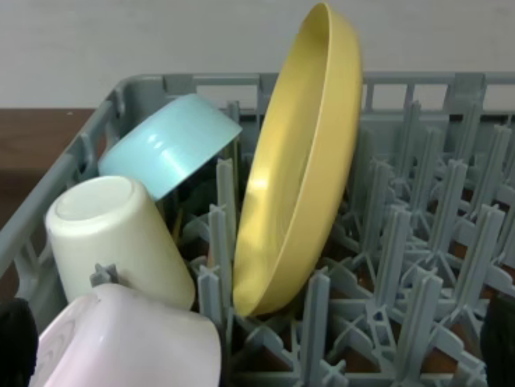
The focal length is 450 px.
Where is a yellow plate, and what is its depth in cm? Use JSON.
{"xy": [271, 282], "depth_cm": 20.6}
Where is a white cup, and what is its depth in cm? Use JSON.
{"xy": [106, 229], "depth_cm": 23.3}
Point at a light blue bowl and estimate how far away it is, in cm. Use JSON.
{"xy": [187, 132], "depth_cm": 31.2}
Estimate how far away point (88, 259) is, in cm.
23.4
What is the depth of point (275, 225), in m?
0.331
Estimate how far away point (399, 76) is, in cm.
44.6
